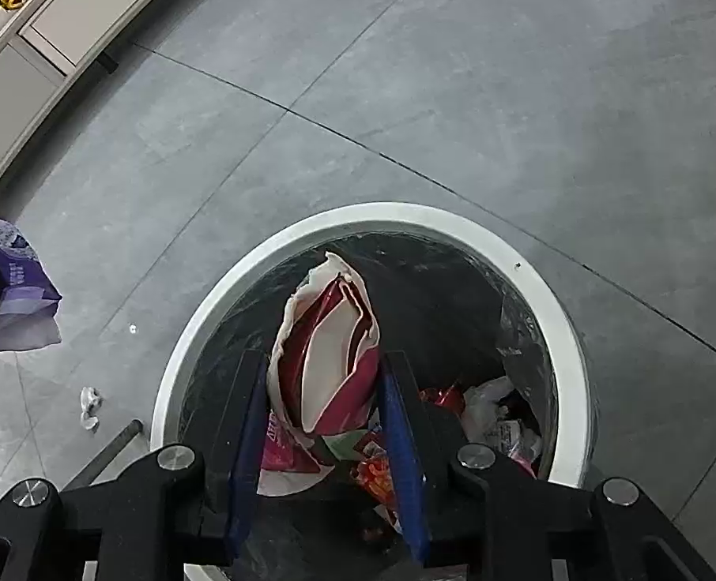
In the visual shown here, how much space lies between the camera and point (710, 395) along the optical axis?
0.36 meters

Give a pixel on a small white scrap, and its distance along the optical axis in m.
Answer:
(90,401), 0.720 m

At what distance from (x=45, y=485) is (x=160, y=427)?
0.751 ft

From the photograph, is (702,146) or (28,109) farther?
(28,109)

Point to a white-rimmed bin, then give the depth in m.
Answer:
(547, 294), 0.211 m

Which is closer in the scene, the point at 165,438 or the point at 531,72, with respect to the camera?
the point at 165,438

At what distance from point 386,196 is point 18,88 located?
1.25 metres

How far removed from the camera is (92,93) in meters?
1.38

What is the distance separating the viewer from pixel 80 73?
1.22m

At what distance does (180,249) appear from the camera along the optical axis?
779mm

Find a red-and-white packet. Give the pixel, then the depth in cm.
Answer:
(329, 365), 11.3 cm

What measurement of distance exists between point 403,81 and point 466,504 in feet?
2.39

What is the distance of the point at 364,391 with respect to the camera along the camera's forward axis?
4.57 inches

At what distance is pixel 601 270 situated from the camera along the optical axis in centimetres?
46.1

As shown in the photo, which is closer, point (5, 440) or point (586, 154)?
point (586, 154)

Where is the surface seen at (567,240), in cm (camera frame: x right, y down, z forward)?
(22.8, -5.0, 49.2)

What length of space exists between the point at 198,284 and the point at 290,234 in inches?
18.47

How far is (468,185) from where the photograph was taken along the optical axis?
578mm

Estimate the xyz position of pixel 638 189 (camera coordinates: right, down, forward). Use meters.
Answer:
(0.317, -0.105, 0.472)

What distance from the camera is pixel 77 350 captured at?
80.9 cm
